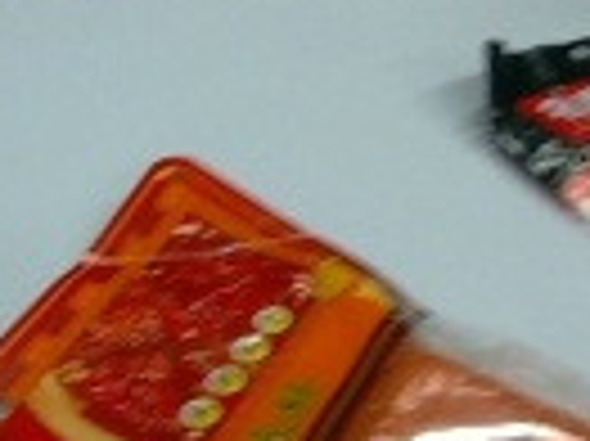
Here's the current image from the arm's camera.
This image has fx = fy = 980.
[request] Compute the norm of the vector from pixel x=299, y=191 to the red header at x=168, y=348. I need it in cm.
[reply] roughly 8.0 centimeters
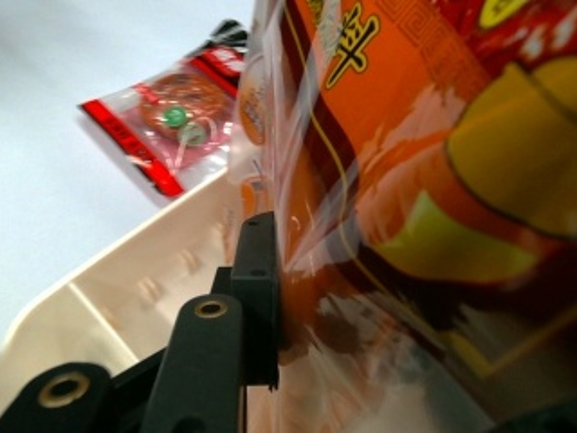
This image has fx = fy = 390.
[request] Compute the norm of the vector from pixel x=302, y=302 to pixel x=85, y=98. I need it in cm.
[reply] roughly 29.8 centimeters
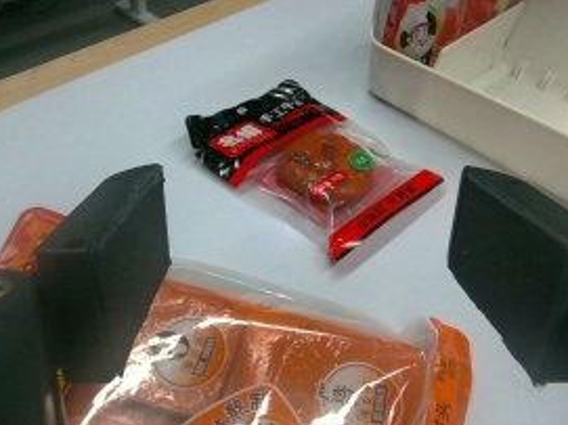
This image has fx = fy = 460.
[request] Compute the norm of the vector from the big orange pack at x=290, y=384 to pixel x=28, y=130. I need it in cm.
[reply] roughly 27.5 centimeters
